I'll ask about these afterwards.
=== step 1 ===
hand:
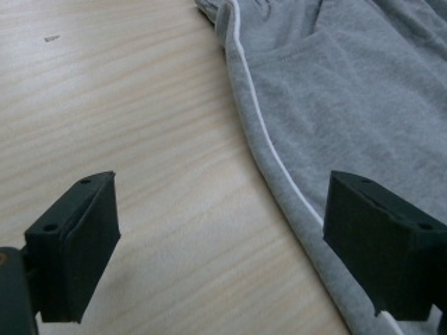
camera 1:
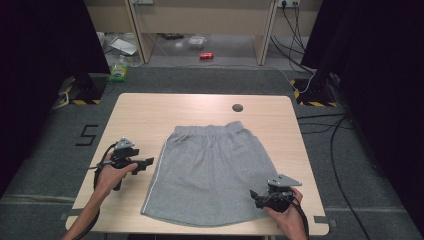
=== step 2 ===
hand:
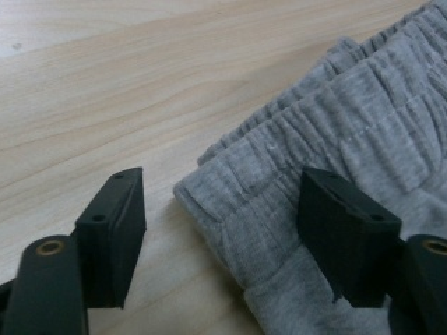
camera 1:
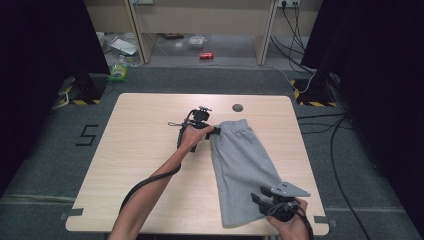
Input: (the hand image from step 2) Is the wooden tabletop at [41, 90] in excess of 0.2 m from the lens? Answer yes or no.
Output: no
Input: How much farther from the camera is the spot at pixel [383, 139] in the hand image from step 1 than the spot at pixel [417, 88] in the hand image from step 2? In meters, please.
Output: 0.068 m
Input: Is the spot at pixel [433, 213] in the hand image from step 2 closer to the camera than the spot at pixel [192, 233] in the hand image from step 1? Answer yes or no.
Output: yes
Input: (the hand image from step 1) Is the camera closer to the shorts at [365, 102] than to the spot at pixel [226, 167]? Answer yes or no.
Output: no
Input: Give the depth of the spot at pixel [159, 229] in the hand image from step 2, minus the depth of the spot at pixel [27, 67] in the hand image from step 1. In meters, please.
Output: -0.046 m
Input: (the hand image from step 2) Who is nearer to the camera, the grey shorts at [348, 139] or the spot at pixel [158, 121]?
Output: the grey shorts at [348, 139]
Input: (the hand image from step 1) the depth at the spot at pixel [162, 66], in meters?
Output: roughly 0.185 m
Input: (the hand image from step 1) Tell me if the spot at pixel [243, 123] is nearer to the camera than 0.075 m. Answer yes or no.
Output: no
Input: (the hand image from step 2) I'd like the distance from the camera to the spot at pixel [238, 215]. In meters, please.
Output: roughly 0.096 m
